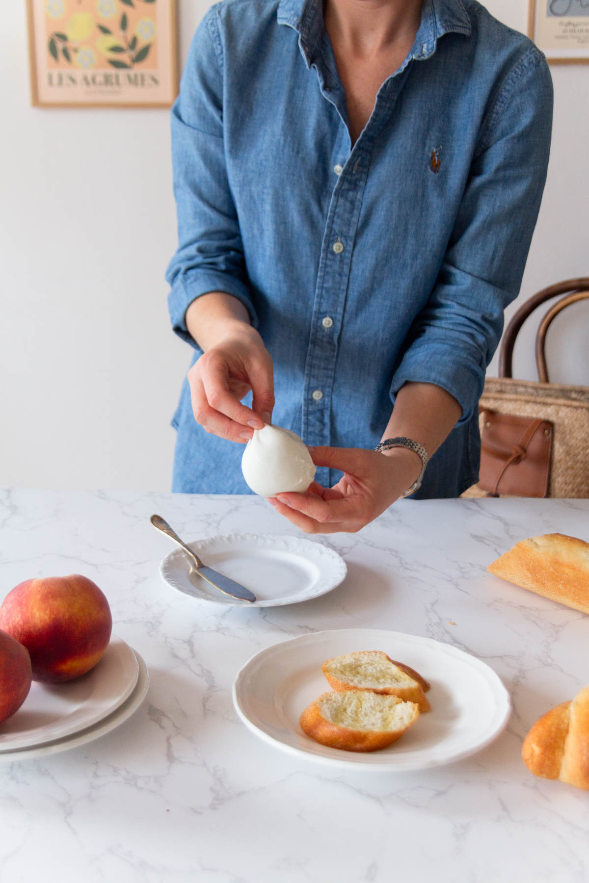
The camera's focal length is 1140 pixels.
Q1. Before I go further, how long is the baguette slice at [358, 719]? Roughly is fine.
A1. 10 centimeters

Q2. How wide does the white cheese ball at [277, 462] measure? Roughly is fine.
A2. 8 centimeters

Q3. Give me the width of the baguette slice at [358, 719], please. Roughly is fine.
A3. 5 centimeters

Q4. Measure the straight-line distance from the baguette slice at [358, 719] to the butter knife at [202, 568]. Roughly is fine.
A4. 34 centimeters

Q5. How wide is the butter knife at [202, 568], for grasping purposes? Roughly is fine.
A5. 2 centimeters

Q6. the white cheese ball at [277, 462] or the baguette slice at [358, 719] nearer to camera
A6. the baguette slice

